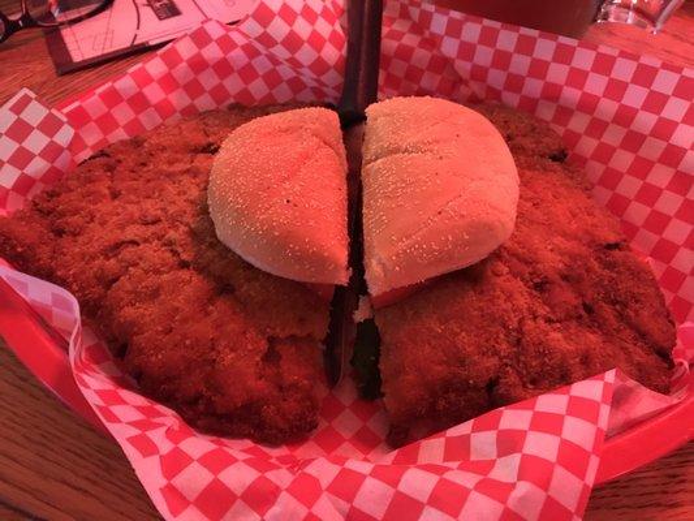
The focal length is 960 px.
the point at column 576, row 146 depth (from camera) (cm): 54.6
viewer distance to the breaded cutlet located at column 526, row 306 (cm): 45.4
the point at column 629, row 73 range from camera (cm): 52.9
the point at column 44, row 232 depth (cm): 48.1
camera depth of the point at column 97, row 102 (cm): 54.9
